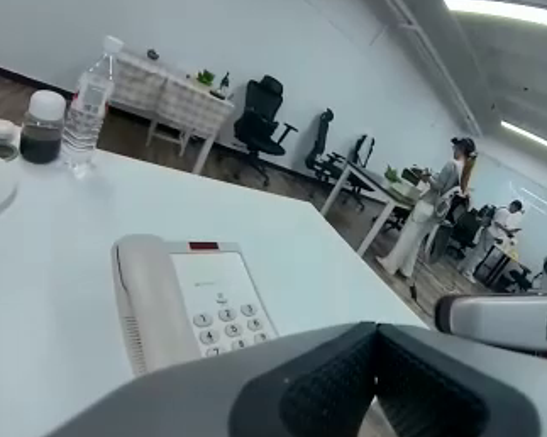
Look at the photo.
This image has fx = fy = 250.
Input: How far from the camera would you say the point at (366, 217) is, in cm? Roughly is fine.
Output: 386 centimetres
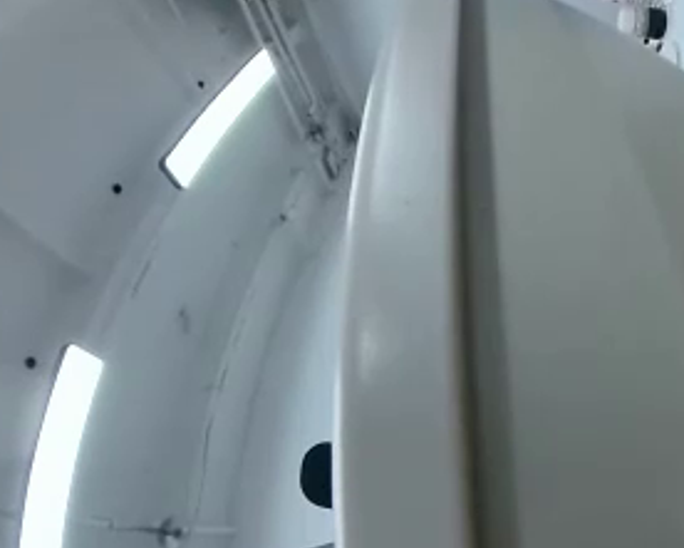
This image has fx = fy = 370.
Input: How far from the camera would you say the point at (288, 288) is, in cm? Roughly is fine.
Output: 324 centimetres
